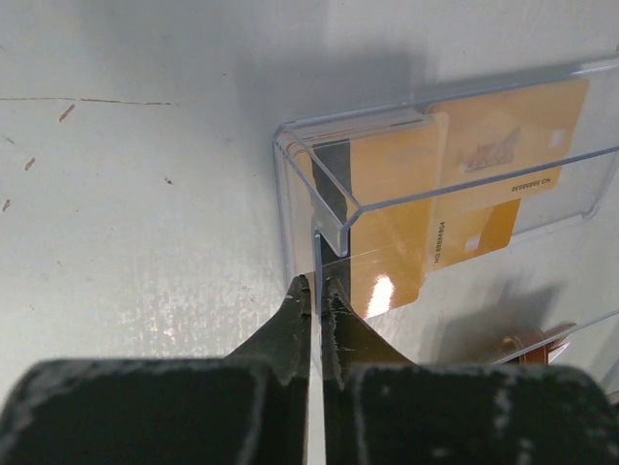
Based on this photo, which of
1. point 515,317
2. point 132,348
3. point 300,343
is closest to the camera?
point 300,343

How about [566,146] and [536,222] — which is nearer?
[566,146]

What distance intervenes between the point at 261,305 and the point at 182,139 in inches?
3.30

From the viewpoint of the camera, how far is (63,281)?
0.147 m

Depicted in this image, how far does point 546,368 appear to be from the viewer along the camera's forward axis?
0.033 m

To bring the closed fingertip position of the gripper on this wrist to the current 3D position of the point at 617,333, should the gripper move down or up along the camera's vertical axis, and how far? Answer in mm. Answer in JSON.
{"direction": "down", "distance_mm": 74}

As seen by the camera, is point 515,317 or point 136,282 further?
point 515,317

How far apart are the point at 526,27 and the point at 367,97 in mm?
72

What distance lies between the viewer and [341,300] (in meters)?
0.117

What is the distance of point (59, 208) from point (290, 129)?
0.079m

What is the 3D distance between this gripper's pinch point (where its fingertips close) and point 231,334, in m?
0.063

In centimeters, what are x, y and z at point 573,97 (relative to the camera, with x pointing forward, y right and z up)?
(18.7, 12.2, 6.3)

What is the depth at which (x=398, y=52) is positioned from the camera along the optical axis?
0.146 m

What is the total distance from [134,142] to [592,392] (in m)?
0.132

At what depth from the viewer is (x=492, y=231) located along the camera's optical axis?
0.699 ft

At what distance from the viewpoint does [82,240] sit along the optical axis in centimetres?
14.2

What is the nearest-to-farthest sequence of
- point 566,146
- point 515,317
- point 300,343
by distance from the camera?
point 300,343
point 566,146
point 515,317

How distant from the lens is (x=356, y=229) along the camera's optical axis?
0.151m

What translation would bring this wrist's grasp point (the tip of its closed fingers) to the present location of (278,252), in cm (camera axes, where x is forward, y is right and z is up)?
(2.6, -1.7, 1.1)

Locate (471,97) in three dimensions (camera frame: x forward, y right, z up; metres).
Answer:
(0.166, 0.066, 0.055)

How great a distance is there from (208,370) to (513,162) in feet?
0.634

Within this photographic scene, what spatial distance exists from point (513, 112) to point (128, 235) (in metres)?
0.163

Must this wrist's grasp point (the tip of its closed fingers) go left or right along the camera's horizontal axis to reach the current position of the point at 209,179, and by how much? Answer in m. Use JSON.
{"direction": "left", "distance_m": 0.039}

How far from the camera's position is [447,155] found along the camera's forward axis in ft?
0.568

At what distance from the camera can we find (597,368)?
1.306ft

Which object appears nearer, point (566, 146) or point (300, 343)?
point (300, 343)

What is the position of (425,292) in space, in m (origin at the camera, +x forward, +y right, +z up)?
(0.227, 0.064, -0.033)
